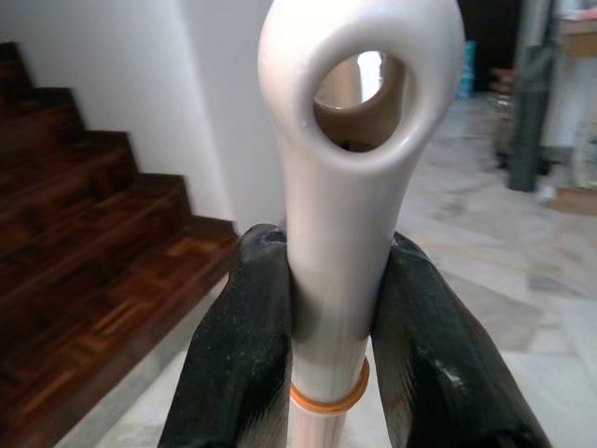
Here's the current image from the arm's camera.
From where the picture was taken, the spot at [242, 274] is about 73 mm away.
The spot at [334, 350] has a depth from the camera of 88 mm.
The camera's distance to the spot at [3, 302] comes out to 893 mm.
